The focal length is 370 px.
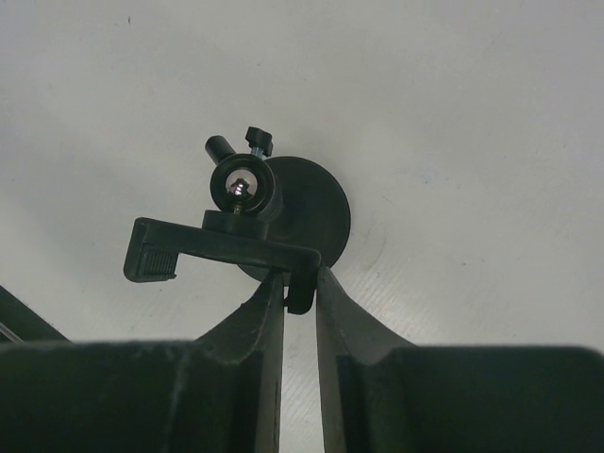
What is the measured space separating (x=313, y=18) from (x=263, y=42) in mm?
51

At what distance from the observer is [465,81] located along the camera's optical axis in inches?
12.79

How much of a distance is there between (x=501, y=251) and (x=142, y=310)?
318 millimetres

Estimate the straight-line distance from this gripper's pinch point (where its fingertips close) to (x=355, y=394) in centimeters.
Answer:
10.1

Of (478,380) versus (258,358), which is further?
(258,358)

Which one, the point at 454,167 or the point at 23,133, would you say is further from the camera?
the point at 23,133

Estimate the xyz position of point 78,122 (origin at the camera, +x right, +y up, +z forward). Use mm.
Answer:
(-211, 103, 343)

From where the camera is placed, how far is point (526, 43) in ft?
1.065

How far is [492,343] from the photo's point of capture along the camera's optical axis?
0.308 metres

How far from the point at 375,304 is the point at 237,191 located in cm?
20.5

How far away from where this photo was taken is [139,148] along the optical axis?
337 millimetres

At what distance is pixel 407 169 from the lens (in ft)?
1.057

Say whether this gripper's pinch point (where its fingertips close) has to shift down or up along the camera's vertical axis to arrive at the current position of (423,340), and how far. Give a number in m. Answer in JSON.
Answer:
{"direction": "down", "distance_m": 0.075}

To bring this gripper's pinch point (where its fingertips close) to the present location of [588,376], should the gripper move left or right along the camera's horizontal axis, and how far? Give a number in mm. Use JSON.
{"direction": "right", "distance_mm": 27}

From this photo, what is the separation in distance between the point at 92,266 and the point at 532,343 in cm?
39.0

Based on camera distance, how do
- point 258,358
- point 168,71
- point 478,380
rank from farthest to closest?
point 168,71 > point 258,358 > point 478,380

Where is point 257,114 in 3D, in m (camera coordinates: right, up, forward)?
(-0.042, 0.106, 0.333)

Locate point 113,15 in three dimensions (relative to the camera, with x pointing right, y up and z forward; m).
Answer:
(-0.181, 0.206, 0.348)

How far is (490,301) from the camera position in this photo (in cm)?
31.0

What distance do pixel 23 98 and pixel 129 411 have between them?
429 mm

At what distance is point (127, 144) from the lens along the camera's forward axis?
33.8cm

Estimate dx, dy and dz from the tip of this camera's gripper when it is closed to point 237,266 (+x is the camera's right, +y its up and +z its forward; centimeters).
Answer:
(-5.7, -1.3, 17.5)

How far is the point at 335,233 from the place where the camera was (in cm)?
30.8

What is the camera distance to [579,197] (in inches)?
12.30

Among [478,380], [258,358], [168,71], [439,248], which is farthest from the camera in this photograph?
[168,71]

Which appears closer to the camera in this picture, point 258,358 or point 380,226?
point 258,358

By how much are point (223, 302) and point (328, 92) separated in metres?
0.209
